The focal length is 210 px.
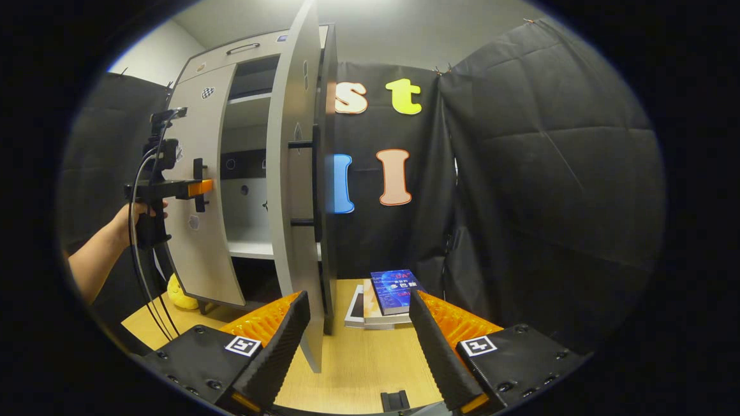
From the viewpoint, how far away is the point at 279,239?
18.3cm

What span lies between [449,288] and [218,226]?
1.037m

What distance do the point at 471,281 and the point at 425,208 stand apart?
0.472 metres

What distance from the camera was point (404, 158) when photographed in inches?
37.10

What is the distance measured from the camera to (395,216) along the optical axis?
97.1 centimetres

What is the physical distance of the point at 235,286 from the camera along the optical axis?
423 mm

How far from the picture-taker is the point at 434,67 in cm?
91.3

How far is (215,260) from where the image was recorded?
39.4 centimetres

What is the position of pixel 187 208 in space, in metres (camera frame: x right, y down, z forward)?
(-0.442, -0.001, 0.348)

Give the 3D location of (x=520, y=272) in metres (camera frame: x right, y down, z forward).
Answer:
(0.568, 0.271, 0.579)

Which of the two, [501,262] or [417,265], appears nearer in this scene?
[501,262]

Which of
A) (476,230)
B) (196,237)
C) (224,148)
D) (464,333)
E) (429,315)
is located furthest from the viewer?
(476,230)

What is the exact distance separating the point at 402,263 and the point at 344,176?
0.579m

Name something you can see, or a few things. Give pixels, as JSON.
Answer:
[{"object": "desk", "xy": [360, 370]}]

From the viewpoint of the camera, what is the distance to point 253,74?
1.419ft

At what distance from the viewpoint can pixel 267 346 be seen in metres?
0.065

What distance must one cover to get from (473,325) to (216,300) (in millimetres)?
659

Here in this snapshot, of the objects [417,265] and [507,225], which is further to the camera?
[417,265]
